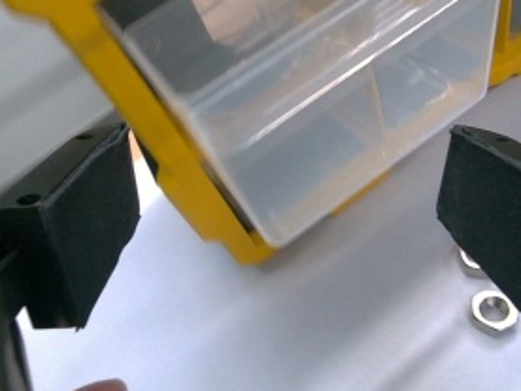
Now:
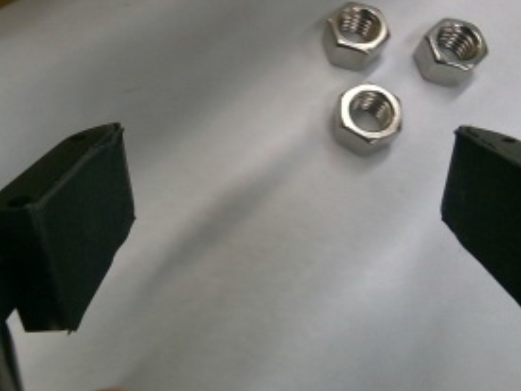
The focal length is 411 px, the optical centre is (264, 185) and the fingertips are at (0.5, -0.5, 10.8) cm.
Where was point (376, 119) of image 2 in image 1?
[501, 311]
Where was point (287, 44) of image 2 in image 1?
[435, 263]
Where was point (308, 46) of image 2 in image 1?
[449, 263]
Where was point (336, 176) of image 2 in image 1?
[479, 352]
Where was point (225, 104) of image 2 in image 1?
[400, 304]
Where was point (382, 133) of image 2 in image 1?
[505, 323]
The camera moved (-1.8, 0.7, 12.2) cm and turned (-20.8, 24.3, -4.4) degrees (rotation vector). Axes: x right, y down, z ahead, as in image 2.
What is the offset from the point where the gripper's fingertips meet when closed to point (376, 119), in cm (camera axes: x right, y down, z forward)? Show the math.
Match in image 1: (501, 311)
Lens distortion: small
Without the rotation = (501, 311) rotated by (20.8, -24.3, 4.4) degrees = (295, 159)
Shift in x = 295 - 376 = -81 px
Pixels from centre = 295 - 264 = 31 px
Depth = (focal length · move right - pixels from centre · move ahead) / shift = (411 · (-1.8) - 31 · 12.2) / (-81) = (-739.8 - 378.2) / (-81) = -1118 / (-81) = 13.8 cm
Right of the camera = (x - centre x) · depth / focal length = (376 - 264) · 13.8 / 411 = 3.8 cm
Down from the camera = (y - centre y) · depth / focal length = (119 - 185) · 13.8 / 411 = -2.2 cm
Offset = (right, down, depth) - fingertips = (3.8, -2.2, 13.8) - (0.5, -0.5, 10.8) = (3.3, -1.7, 3.0) cm
Is that point where the fingertips would close? no
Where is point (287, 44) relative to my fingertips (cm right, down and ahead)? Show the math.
Match in image 1: (435, 263)
Lens distortion: small
Without the rotation = (435, 263) rotated by (20.8, -24.3, 4.4) degrees = (250, 115)
Shift in y = 115 - 44 = 71 px
Pixels from centre = 115 - 185 = -70 px
Depth = (focal length · move down - pixels from centre · move ahead) / shift = (411 · 0.7 - (-70) · 12.2) / 71 = (287.7 - (-854)) / 71 = 1141.7 / 71 = 16.1 cm
Right of the camera = (x - centre x) · depth / focal length = (287 - 264) · 16.1 / 411 = 0.9 cm
Down from the camera = (y - centre y) · depth / focal length = (44 - 185) · 16.1 / 411 = -5.5 cm
Offset = (right, down, depth) - fingertips = (0.9, -5.5, 16.1) - (0.5, -0.5, 10.8) = (0.4, -5.0, 5.3) cm
Is that point where the fingertips would close? no
